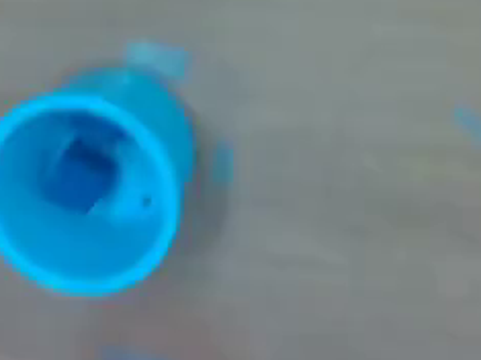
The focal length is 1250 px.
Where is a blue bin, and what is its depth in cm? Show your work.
Location: (84, 172)
Opposite edges: (56, 288), (109, 68)
Size in pixels = sqrt((109 - 56)^2 + (288 - 68)^2) = 226 px
Actual size ≈ 10.9 cm
Depth = focal length * actual size / size in pixels = 1250 * 10.9 / 226 = 60.3 cm
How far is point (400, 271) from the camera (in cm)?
63.7
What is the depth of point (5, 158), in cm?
60.1
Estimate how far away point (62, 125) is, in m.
0.644
